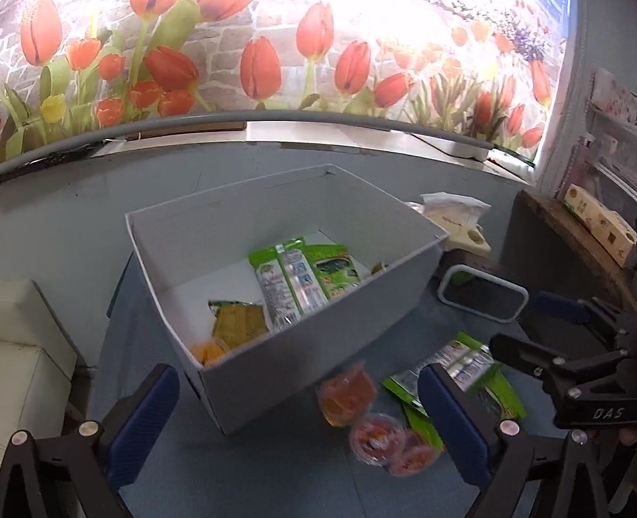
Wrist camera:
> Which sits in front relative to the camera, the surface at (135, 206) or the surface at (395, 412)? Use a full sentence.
Between the surface at (135, 206) and the surface at (395, 412), the lens is nearest to the surface at (395, 412).
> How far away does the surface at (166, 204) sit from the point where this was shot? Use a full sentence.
The distance between the lens and the surface at (166, 204) is 10.8 inches.
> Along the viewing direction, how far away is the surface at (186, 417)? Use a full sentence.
The image puts the surface at (186, 417) at a depth of 8.5 inches.
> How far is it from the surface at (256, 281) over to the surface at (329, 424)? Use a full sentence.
Between the surface at (256, 281) and the surface at (329, 424), the distance is 7.9 inches.
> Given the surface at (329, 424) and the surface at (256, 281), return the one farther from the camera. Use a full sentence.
Of the pair the surface at (329, 424) and the surface at (256, 281), the one farther out is the surface at (256, 281).
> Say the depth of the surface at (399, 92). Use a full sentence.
The camera depth at the surface at (399, 92) is 17.2 inches.
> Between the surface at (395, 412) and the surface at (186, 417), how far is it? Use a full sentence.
The segment joining the surface at (186, 417) and the surface at (395, 412) has a length of 7.9 inches.
